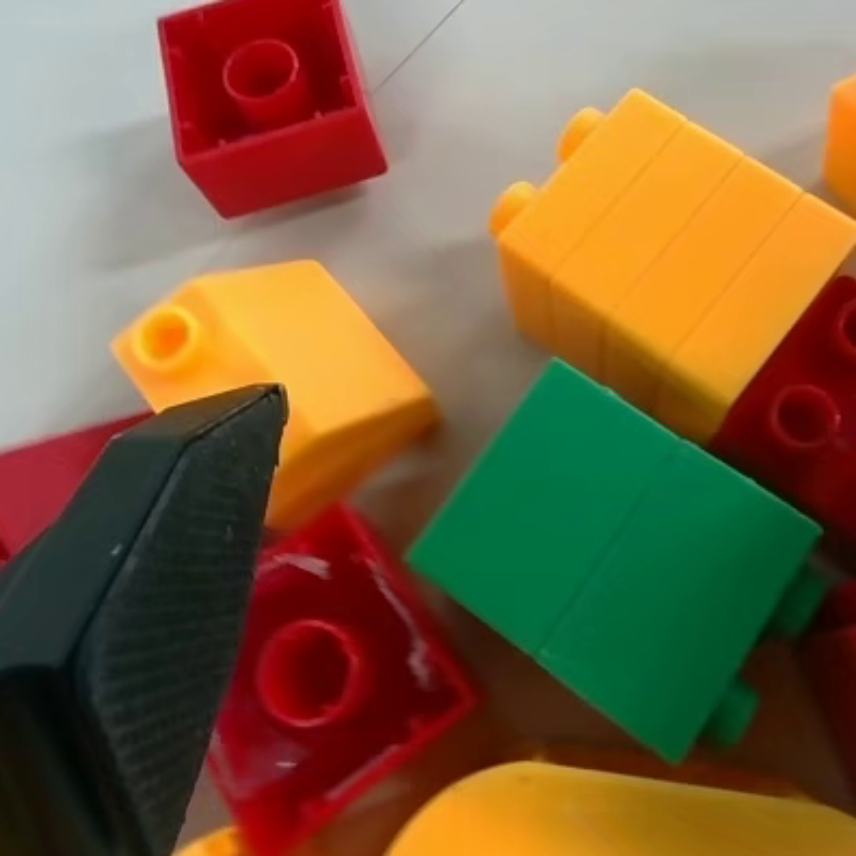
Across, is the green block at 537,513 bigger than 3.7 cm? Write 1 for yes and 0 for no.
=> 0
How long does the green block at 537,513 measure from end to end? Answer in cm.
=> 3 cm
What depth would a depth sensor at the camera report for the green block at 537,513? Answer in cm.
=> 10 cm
